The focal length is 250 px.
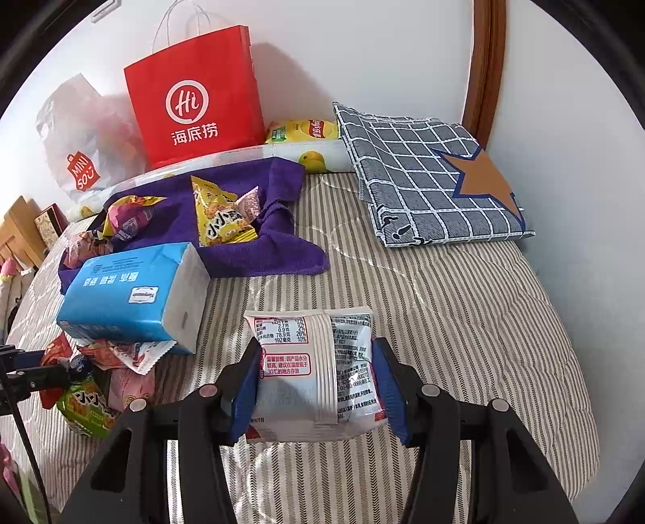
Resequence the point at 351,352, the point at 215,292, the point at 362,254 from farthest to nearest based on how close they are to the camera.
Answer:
the point at 362,254, the point at 215,292, the point at 351,352

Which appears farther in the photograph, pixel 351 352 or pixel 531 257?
pixel 531 257

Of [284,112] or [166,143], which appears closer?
[166,143]

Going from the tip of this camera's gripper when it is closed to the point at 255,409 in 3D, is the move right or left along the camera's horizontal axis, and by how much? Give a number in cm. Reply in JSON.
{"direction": "left", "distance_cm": 2.7}

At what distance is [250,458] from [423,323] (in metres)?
0.176

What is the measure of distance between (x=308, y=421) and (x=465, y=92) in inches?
25.46

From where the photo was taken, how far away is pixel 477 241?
26.4cm

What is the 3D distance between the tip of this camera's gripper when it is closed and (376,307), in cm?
9.9

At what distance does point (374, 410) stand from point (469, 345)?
138 millimetres

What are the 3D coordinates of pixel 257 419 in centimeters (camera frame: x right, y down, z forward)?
(-2.6, 5.8, 9.0)

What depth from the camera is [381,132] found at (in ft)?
1.185

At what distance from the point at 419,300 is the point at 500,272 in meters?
0.130

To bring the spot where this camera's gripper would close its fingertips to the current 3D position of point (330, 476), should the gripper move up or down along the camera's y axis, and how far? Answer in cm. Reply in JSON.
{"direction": "down", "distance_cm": 9.2}

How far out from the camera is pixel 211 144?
0.361 metres

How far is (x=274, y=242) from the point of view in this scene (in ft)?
0.731

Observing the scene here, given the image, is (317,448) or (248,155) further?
(248,155)

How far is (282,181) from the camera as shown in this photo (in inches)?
12.22

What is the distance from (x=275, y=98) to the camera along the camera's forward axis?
39.7 centimetres

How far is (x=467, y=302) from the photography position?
0.699ft

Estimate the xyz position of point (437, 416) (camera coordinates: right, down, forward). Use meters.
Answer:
(0.036, 0.042, 0.062)

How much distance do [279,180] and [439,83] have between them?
42.9 centimetres

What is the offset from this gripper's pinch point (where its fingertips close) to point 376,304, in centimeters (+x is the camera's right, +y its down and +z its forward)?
(5.0, -1.6, 8.7)

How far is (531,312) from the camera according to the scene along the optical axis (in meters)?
0.202

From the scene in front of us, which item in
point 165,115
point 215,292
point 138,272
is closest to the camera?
point 138,272

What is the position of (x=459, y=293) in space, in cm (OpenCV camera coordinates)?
(14.1, 1.3, 22.1)

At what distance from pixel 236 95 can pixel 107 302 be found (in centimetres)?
34.5

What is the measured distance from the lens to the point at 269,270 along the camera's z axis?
0.236 meters
